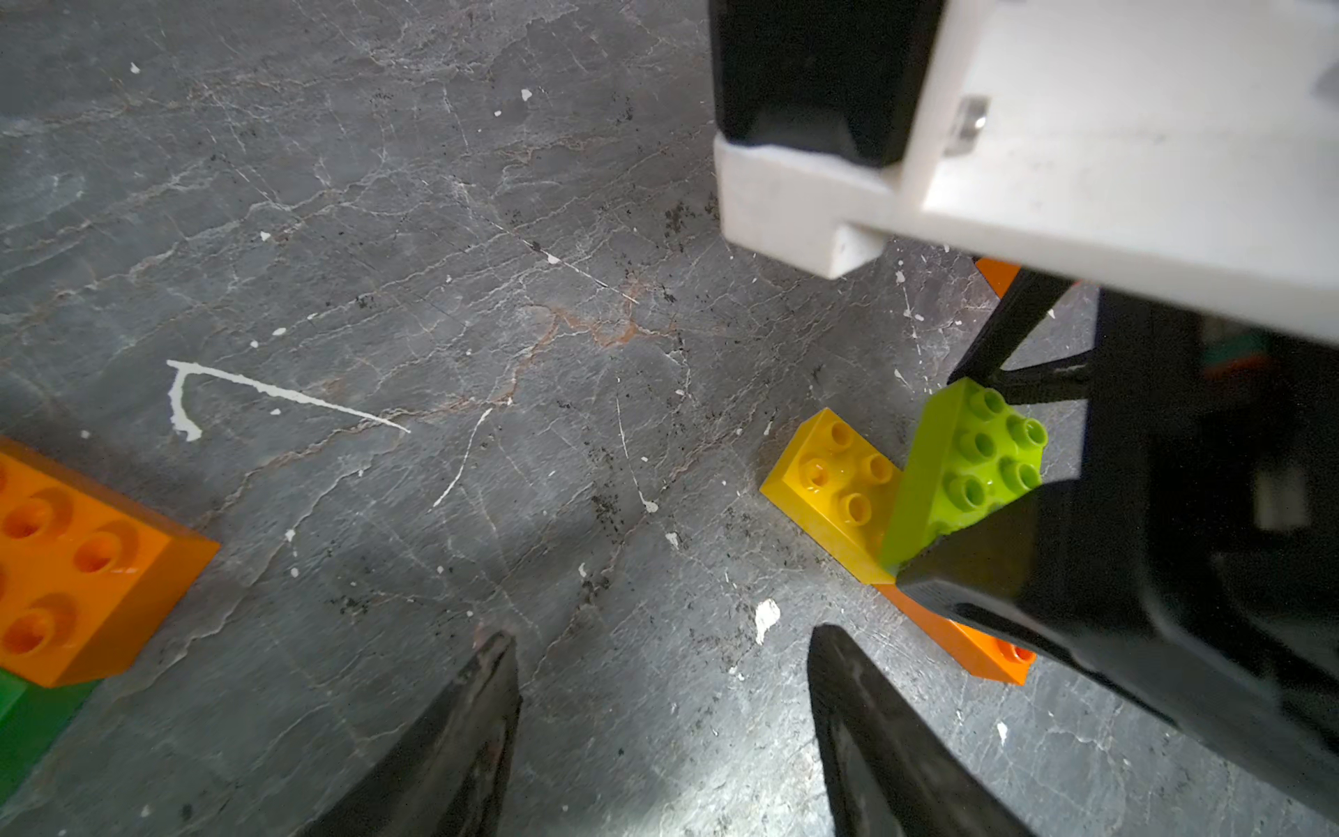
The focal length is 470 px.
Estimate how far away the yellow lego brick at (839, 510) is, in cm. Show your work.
True span ≈ 3.5 cm
Edge pixels: (814, 539), (886, 459)
Span in pixels = √((886 - 814)² + (539 - 459)²) = 108 px
Distance from the camera = focal length × true span / span in pixels = 470 × 3.5 / 108 = 15.2 cm
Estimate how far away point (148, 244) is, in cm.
14.8
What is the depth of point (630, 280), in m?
0.184
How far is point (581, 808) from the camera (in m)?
0.126
